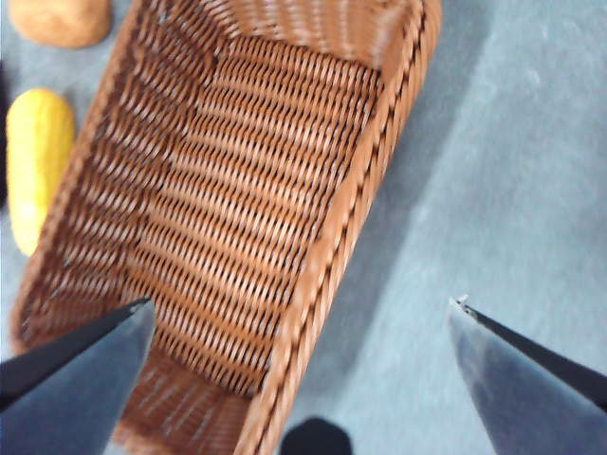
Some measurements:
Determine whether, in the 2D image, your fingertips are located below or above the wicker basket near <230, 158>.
Below.
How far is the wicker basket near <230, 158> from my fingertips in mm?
~187 mm.
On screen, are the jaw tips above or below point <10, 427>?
Above.
